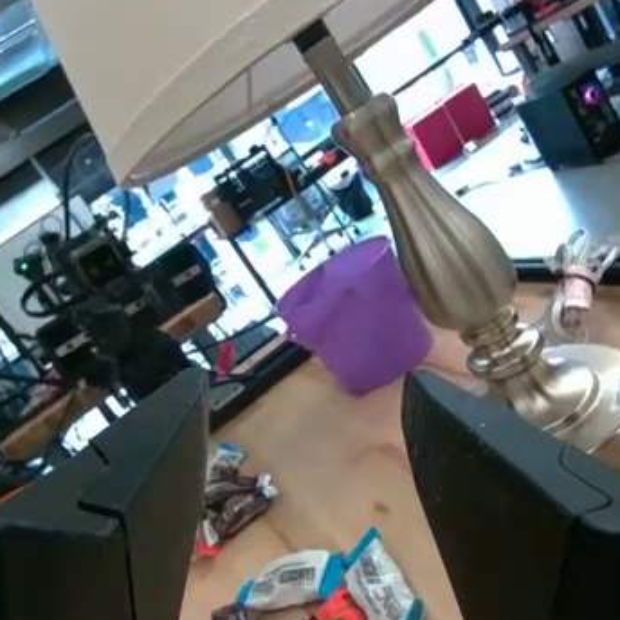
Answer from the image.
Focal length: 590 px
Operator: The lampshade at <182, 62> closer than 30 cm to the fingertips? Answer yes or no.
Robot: Yes.
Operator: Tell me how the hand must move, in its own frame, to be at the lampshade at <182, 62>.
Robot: Left by 4.2 cm, up by 6.3 cm, forward by 13.9 cm.
